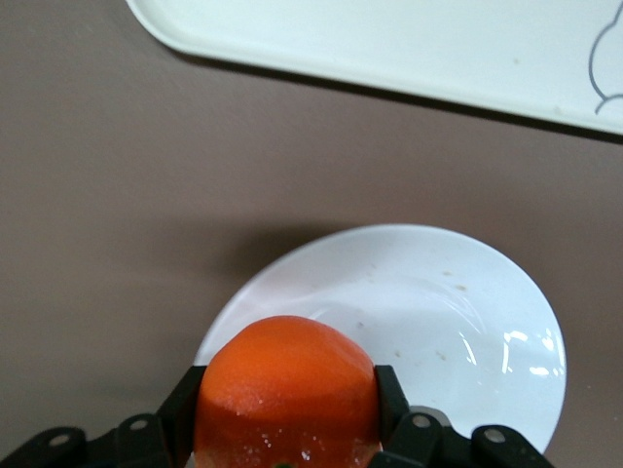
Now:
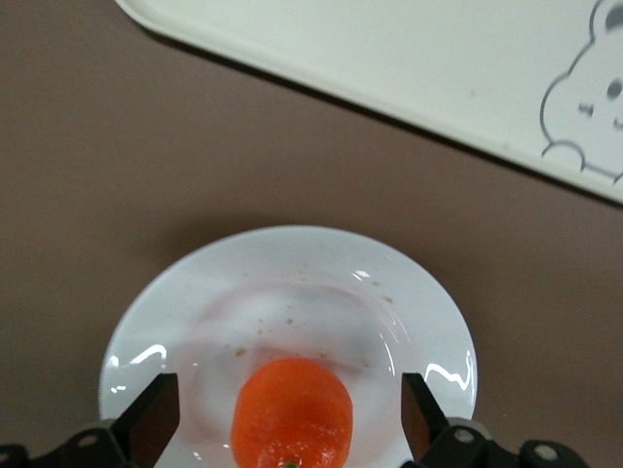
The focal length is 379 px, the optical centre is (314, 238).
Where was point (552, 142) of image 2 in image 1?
[605, 98]
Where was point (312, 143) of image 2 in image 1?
[360, 140]
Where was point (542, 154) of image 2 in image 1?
[596, 111]
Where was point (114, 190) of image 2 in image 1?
[167, 222]
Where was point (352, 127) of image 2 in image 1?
[398, 117]
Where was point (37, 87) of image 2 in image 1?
[78, 130]
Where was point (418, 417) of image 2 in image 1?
on the gripper
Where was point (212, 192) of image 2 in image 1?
[266, 207]
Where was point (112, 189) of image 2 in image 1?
[165, 221]
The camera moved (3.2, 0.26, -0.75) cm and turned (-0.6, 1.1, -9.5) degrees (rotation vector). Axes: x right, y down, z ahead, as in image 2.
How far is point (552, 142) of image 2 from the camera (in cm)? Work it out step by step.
Same point in image 1: (605, 98)
Lens distortion: small
Without the rotation = (605, 98) rotated by (0.6, -1.1, 9.5) degrees = (614, 144)
Shift in x = 614 - 552 = 62 px
Pixels from centre = 614 - 314 = 300 px
Depth = (focal length * move right - pixels from centre * move ahead) / shift = (379 * 3.2 - 300 * (-0.75)) / 62 = (1212.8 - (-225)) / 62 = 1437.8 / 62 = 23.2 cm
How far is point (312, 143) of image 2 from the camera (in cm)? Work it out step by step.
Same point in image 1: (360, 140)
Lens distortion: small
Without the rotation = (360, 140) rotated by (0.6, -1.1, 9.5) degrees = (369, 144)
Shift in x = 369 - 312 = 57 px
Pixels from centre = 369 - 314 = 55 px
Depth = (focal length * move right - pixels from centre * move ahead) / shift = (379 * 3.2 - 55 * (-0.75)) / 57 = (1212.8 - (-41.25)) / 57 = 1254.05 / 57 = 22.0 cm
